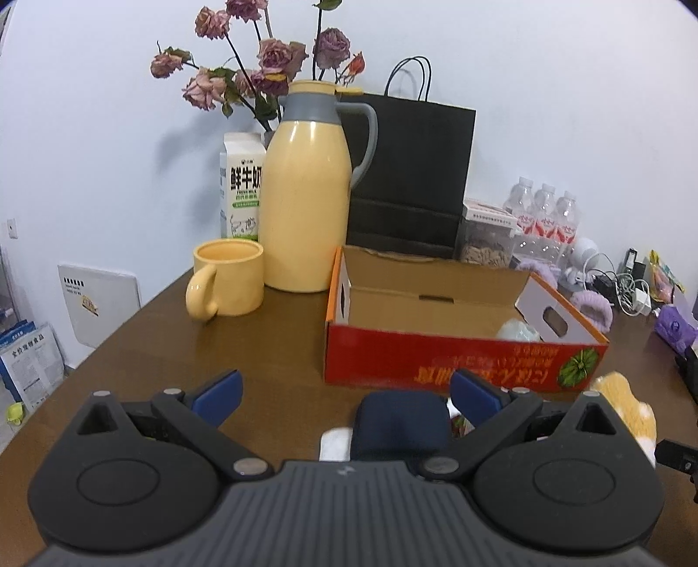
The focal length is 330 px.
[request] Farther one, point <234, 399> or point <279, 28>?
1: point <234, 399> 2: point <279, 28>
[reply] 2
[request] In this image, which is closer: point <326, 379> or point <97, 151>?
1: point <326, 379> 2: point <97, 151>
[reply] 1
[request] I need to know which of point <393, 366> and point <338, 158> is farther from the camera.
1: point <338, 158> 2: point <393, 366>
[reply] 1
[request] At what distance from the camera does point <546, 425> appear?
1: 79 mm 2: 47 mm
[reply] 1
